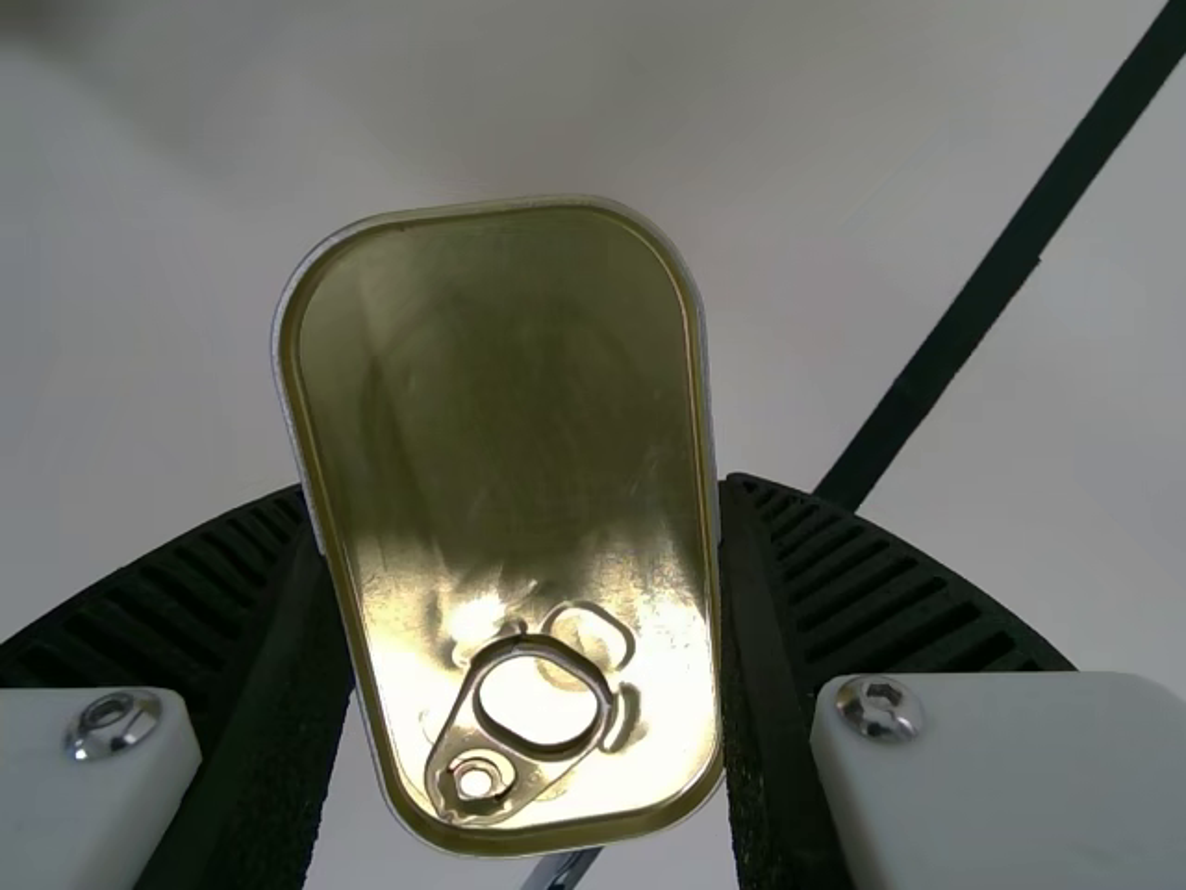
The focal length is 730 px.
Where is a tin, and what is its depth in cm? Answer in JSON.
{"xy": [503, 410], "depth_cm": 9.7}
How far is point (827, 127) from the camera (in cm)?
25.6
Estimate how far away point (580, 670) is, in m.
0.102
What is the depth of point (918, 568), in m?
0.088
